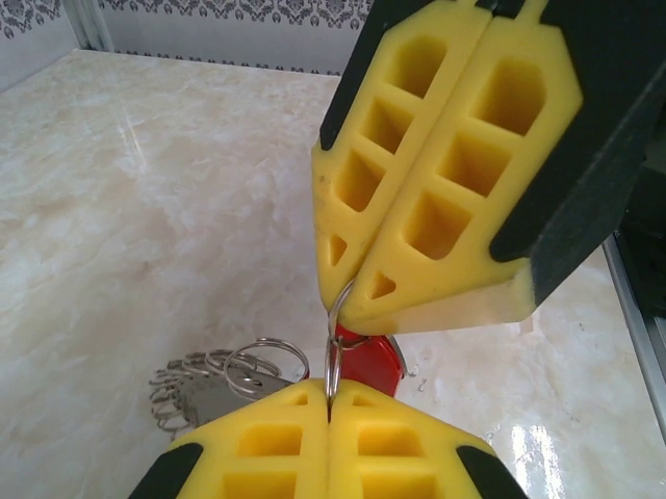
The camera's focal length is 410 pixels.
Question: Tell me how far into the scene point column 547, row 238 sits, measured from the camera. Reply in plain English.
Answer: The estimated depth of point column 547, row 238 from the camera is 2.4 inches.

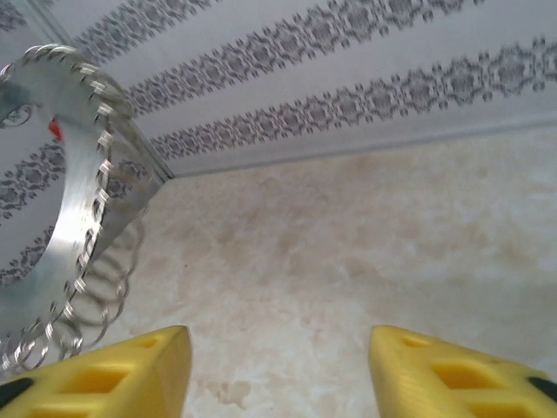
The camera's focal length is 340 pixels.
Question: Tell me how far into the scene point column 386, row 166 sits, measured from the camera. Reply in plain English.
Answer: The estimated depth of point column 386, row 166 from the camera is 21.3 inches.

